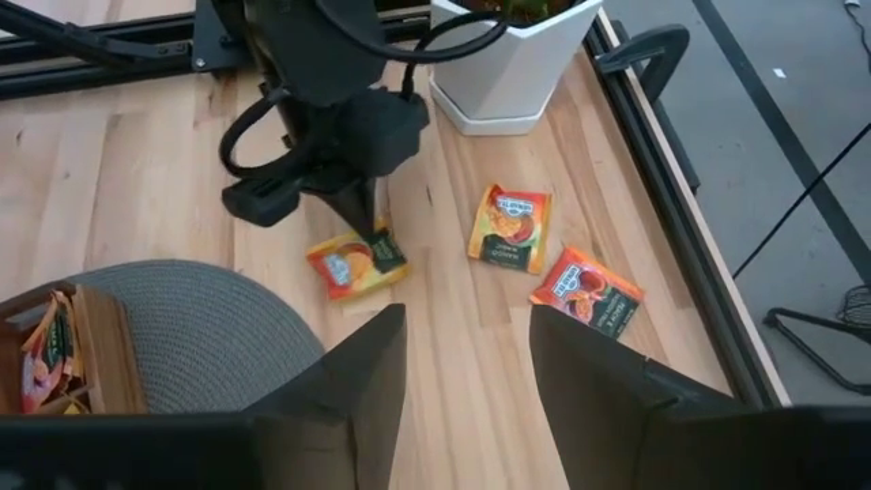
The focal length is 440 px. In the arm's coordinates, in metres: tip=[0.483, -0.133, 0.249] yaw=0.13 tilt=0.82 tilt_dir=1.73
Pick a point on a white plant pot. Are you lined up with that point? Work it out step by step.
White plant pot: at (511, 68)
Spot straight below the gripper: (456, 419)
Offset right in the picture: about 0.047 m
Offset up in the picture: about 0.253 m
Picture right, in the arm's axes = (cos(yaw), sin(yaw)) = (cos(0.13), sin(0.13)) = (0.992, 0.130)
Picture up, in the arm's axes = (-sin(yaw), cos(yaw)) = (-0.130, 0.992)
Move = offset right * picture right + offset up * picture up = 0.047 * (0.992, 0.130) + 0.253 * (-0.130, 0.992) = (0.014, 0.257) m
New position = tip + move = (0.483, -0.133) + (0.014, 0.257) = (0.497, 0.124) m
Length of the move = sqrt(0.014^2 + 0.257^2) = 0.257 m
Lined up (within 0.02 m)? 0.257 >= 0.02, so no
